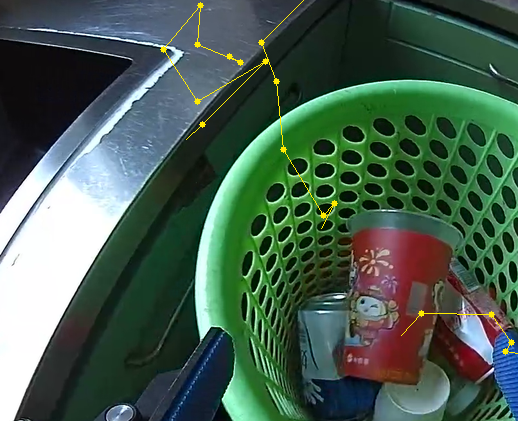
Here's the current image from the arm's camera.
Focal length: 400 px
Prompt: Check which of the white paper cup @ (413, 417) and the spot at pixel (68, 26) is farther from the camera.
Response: spot at pixel (68, 26)

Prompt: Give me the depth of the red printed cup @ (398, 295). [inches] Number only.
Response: 10

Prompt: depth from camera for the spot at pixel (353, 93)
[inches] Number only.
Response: 9

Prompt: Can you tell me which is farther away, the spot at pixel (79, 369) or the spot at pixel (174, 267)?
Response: spot at pixel (174, 267)

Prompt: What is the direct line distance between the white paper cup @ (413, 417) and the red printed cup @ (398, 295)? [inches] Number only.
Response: 4

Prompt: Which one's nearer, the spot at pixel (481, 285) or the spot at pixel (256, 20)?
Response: spot at pixel (481, 285)

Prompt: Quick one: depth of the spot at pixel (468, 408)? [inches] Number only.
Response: 12

